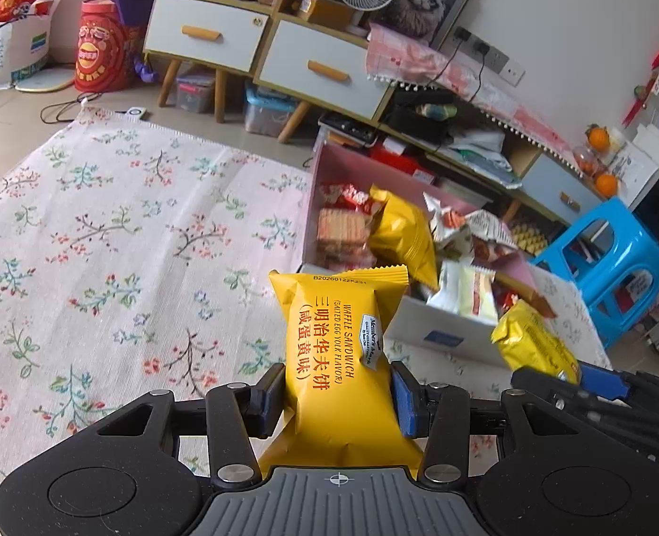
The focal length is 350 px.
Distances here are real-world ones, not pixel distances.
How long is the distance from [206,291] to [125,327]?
0.07m

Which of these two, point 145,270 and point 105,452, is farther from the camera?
point 145,270

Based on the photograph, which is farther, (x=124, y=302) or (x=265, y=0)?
(x=265, y=0)

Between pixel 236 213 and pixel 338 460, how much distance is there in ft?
0.82

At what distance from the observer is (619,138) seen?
1.06 m

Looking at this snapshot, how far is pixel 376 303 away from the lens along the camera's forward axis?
146 millimetres

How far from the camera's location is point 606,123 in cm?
108.2

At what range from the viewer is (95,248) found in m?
0.23

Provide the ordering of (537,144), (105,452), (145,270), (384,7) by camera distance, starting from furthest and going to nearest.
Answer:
(537,144)
(384,7)
(145,270)
(105,452)

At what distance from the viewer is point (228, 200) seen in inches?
12.46

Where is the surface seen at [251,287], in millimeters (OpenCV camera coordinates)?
(-58, 14, 259)

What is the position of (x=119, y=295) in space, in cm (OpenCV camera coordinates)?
(-14.3, 1.7, 21.0)

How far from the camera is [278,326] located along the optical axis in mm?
245

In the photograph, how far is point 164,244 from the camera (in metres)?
0.25

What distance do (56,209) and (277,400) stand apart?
10.34 inches

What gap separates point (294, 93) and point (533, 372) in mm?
1010

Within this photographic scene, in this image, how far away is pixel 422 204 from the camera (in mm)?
404

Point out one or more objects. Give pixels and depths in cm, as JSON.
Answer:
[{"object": "yellow waffle sandwich packet", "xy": [339, 336], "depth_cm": 13.1}, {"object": "pink-lined snack box", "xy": [448, 331], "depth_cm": 25.6}, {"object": "snack bag", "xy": [536, 344], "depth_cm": 17.3}, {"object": "blue plastic stool", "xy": [608, 261], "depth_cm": 85.5}, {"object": "red bucket", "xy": [102, 47], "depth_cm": 85.2}, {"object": "floral tablecloth", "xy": [80, 242], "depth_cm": 22.2}]
